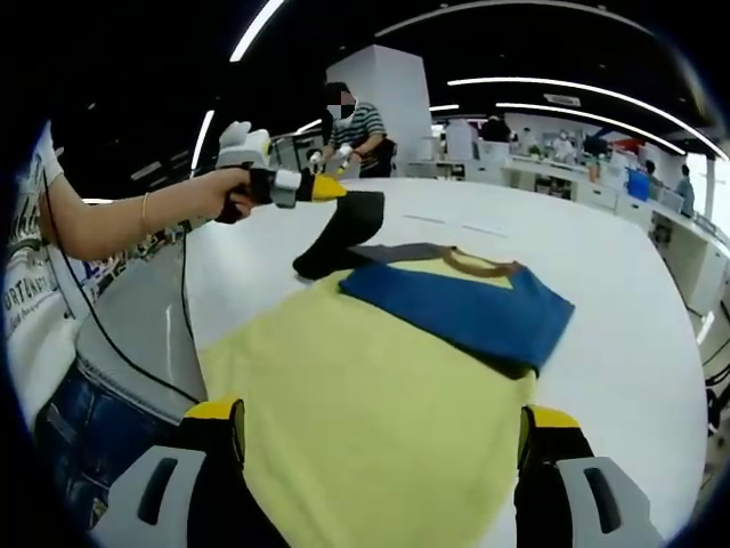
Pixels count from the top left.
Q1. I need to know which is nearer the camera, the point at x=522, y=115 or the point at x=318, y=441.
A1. The point at x=318, y=441 is in front.

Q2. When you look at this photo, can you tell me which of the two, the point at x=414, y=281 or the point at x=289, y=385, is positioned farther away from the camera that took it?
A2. The point at x=414, y=281 lies farther out.

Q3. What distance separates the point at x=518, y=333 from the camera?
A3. Approximately 8.8 inches.

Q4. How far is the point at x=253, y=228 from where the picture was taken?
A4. It's roughly 32.4 inches from the lens.

